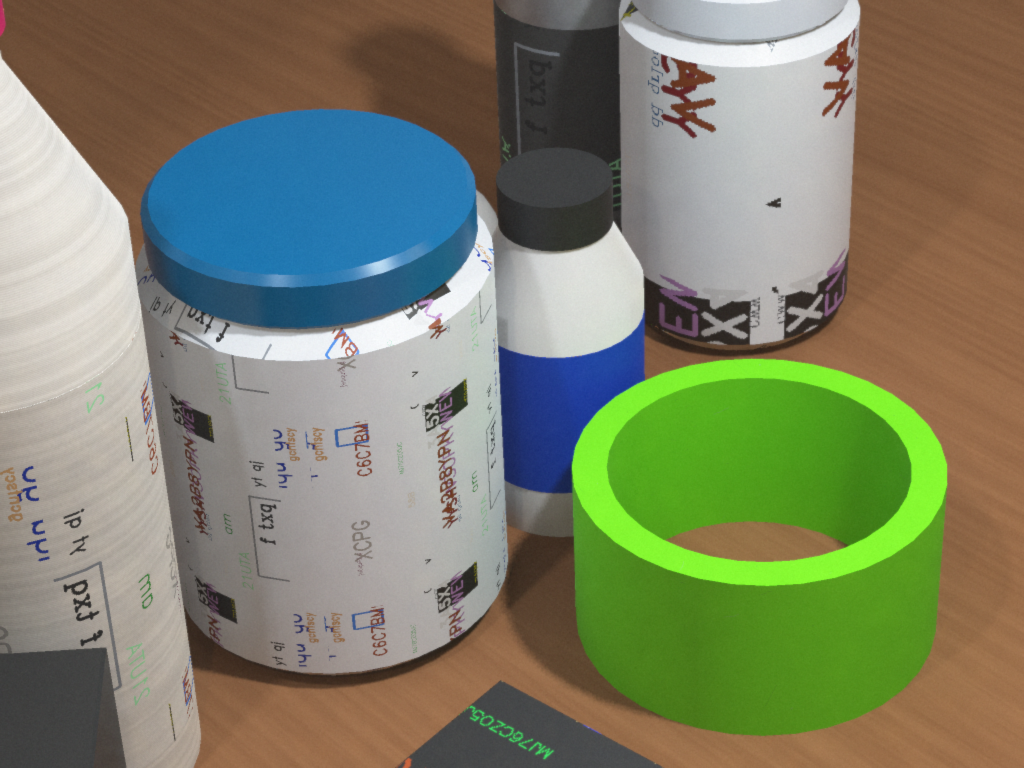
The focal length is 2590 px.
Query: Tell me which of point (213, 48) and the bottle @ (559, 323) is more distant from the lens.
Result: point (213, 48)
Query: Estimate how far the bottle @ (559, 323) lies from the jar @ (326, 388) in the physical scene. Give it in cm. No need to be exact.
Result: ~8cm
Query: What's the camera depth reading for the jar @ (326, 388) in cm? No need to be exact.
Result: ~60cm
Query: Distance from camera to point (332, 564): does it exceed 39cm? Write 1 for yes and 0 for no.
Result: 1
Query: Give the depth of point (161, 386) relative to the camera. Give it in cm. No need to be exact.
Result: ~63cm
